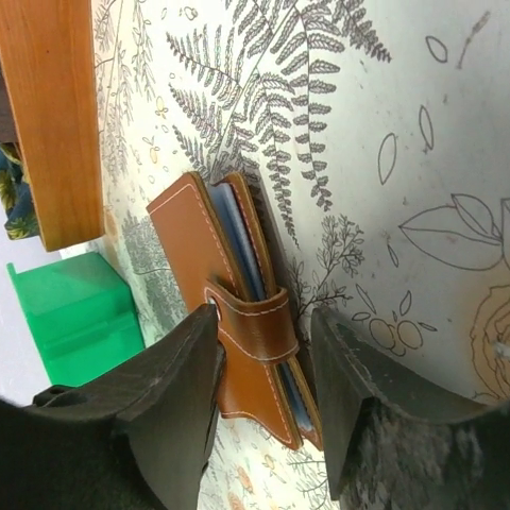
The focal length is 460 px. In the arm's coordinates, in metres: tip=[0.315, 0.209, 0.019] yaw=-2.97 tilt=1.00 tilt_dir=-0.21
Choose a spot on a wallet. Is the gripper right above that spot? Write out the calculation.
Wallet: at (204, 217)
Where the gripper would land: (280, 309)
Gap right in the image ≈ -0.031 m
Gap up in the image ≈ 0.024 m
Image right, in the arm's axes = (cos(yaw), sin(yaw)) = (cos(-2.97), sin(-2.97)) = (-0.985, -0.171)
Image up, in the arm's axes = (-sin(yaw), cos(yaw)) = (0.171, -0.985)
Move = gap right * image right + gap up * image up = -0.031 * (-0.985, -0.171) + 0.024 * (0.171, -0.985) = (0.035, -0.018) m
Target = tip + move = (0.315, 0.209) + (0.035, -0.018) = (0.350, 0.191) m
Length of the move = sqrt(0.035^2 + (-0.018)^2) = 0.039 m
Lined up (within 0.02 m)? 0.039 >= 0.02, so no
